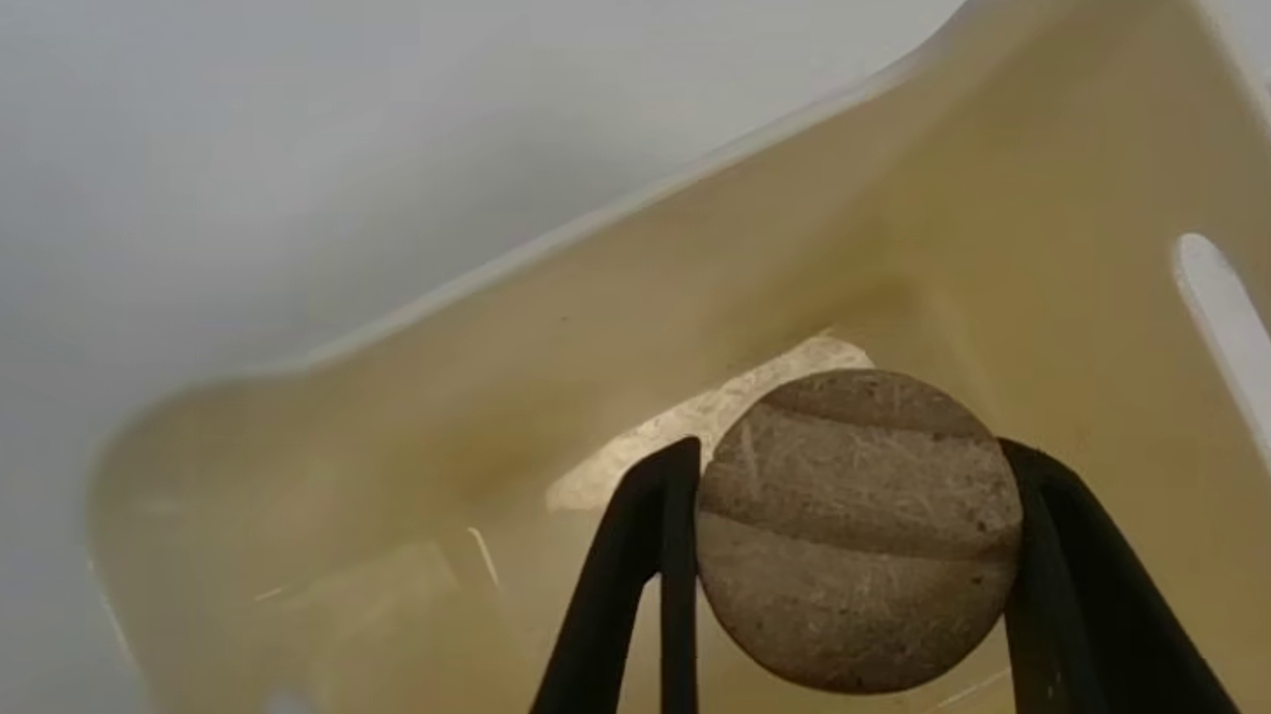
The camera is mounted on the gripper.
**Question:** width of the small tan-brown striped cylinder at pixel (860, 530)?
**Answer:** 32 mm

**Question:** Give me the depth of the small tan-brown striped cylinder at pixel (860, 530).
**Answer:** 111 mm

